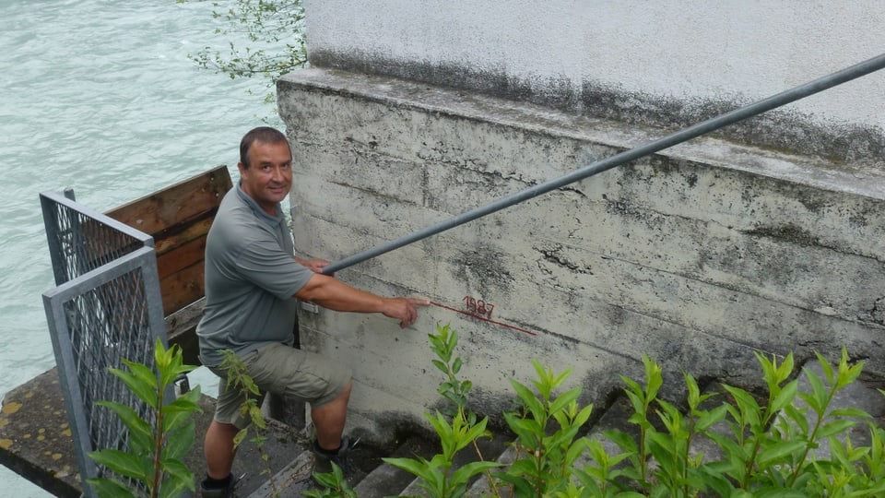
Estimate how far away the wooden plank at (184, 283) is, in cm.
576.6
